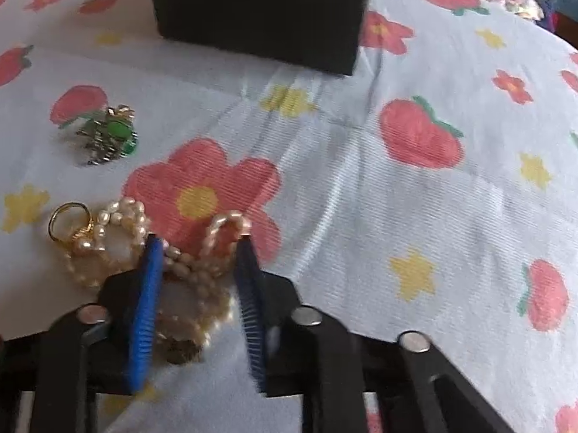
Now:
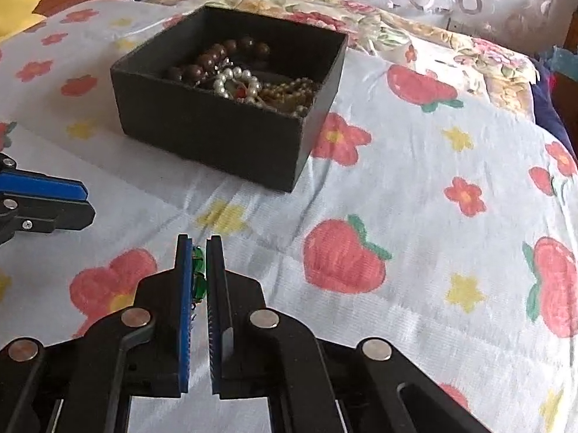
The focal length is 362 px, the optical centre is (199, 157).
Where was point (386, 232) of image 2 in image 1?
[451, 113]
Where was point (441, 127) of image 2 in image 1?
[474, 28]
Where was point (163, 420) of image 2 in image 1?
hidden
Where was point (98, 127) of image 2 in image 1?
[128, 34]
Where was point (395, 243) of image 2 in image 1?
[463, 123]
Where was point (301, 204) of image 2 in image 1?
[364, 86]
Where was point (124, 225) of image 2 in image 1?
[177, 117]
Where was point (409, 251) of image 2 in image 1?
[477, 131]
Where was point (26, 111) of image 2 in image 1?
[43, 34]
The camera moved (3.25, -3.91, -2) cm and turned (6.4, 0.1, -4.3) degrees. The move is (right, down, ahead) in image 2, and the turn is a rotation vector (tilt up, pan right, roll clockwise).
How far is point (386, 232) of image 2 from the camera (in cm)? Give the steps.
Same point in image 1: (451, 113)
Lens distortion: too large to triangulate
Depth ≈ 18.4 cm
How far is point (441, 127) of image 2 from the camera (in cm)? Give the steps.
Same point in image 1: (474, 28)
Lens distortion: too large to triangulate
Depth ≈ 24.9 cm
